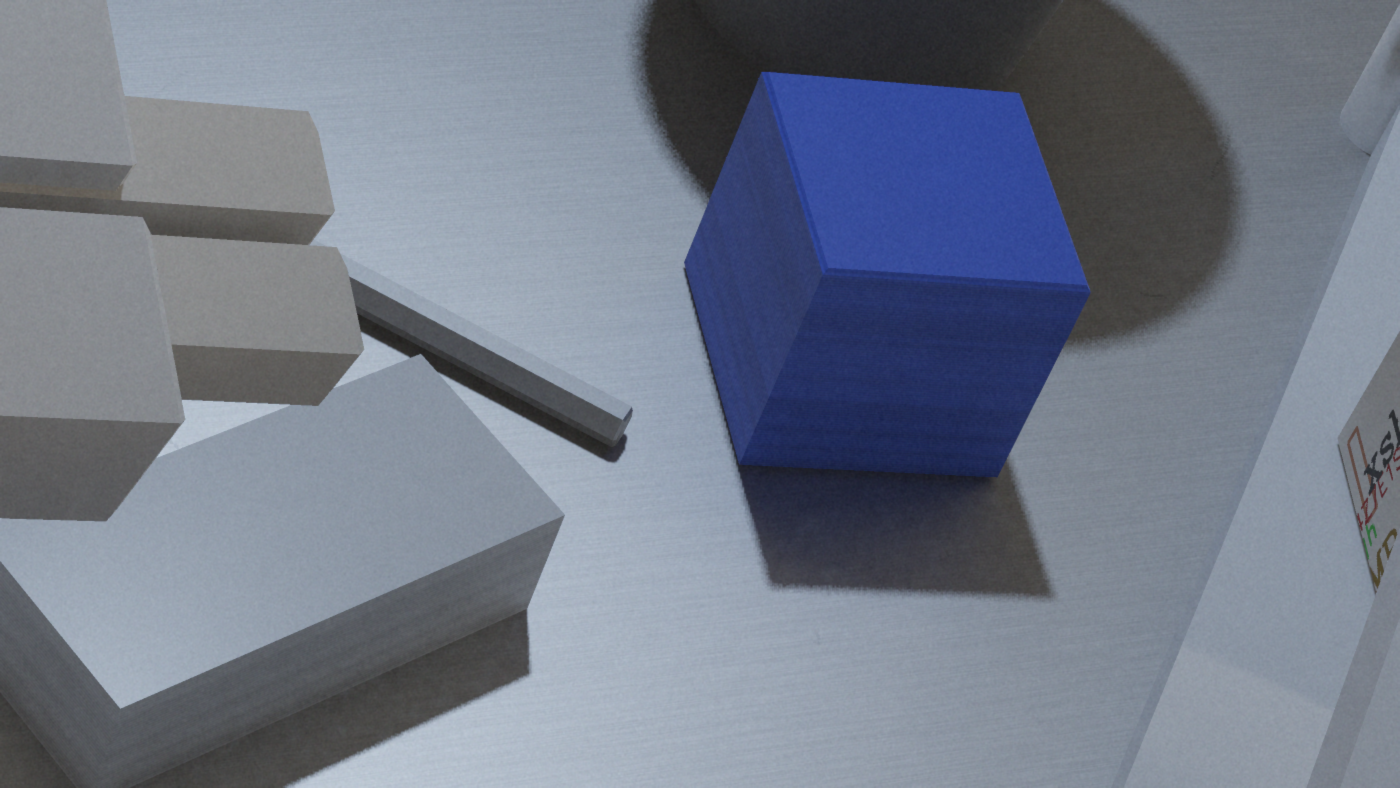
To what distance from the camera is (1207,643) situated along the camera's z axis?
613 mm

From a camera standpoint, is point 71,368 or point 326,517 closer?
point 71,368

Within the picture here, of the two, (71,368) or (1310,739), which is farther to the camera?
(1310,739)

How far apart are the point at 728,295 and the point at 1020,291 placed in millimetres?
49

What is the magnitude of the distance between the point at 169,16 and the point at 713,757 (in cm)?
15.8

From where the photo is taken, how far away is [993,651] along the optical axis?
24.56 inches

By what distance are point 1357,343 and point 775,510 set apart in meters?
0.104

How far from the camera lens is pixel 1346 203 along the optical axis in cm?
72.2

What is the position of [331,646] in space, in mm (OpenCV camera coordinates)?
(-50, 34, 570)

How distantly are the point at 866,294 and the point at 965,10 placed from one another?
88mm

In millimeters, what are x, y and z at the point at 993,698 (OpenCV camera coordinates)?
(43, 44, 617)

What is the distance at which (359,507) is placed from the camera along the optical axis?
0.578m

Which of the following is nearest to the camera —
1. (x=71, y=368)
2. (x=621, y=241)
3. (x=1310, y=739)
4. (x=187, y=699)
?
(x=71, y=368)

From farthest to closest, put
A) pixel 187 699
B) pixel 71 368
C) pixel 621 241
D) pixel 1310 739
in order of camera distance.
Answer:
pixel 621 241, pixel 1310 739, pixel 187 699, pixel 71 368

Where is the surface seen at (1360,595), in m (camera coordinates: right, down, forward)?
(0.098, 0.030, 0.629)

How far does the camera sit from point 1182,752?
59.6cm

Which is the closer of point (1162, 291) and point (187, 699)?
point (187, 699)

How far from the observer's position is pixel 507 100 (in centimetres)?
67.7

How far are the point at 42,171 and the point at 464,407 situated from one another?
0.207 metres

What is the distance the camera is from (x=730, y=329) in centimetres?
64.1

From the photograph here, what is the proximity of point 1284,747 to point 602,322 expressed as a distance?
12.4 centimetres

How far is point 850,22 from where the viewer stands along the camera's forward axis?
0.686 meters

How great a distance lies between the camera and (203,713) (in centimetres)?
55.8
